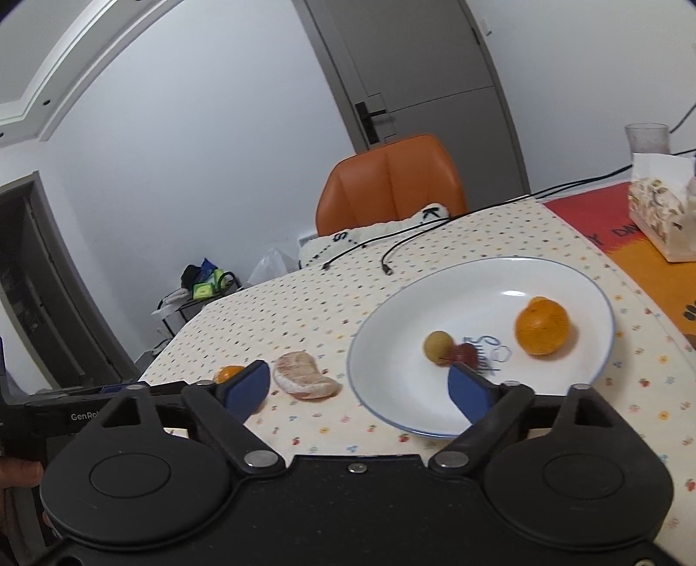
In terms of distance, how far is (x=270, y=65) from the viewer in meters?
1.43

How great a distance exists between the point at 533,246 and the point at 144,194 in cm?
227.8

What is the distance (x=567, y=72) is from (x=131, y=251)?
2.76 meters

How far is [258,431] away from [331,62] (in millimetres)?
1735

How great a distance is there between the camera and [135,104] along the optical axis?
4.968 feet

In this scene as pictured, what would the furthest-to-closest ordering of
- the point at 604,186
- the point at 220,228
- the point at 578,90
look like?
1. the point at 220,228
2. the point at 578,90
3. the point at 604,186

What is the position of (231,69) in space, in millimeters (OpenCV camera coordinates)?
(-719, -1243, 1436)

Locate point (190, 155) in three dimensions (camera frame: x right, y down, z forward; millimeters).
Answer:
(-1022, -809, 1678)

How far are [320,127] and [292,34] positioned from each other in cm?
59.1

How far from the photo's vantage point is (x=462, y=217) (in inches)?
22.01

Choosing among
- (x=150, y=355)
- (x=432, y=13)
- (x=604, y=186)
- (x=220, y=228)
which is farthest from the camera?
(x=150, y=355)

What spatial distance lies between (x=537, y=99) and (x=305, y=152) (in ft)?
3.98

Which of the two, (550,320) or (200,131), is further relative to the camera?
(200,131)

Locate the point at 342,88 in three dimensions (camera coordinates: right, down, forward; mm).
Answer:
(-80, -1039, 1467)

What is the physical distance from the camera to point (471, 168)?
1599 mm

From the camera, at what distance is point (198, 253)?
1.97 m

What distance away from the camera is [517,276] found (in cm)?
27.7

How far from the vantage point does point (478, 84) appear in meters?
1.38

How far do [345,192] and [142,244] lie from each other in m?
1.81

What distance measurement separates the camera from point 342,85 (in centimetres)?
146.1

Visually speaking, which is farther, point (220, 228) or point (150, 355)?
point (150, 355)

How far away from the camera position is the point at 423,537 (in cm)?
3.8

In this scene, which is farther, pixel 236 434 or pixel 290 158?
pixel 290 158
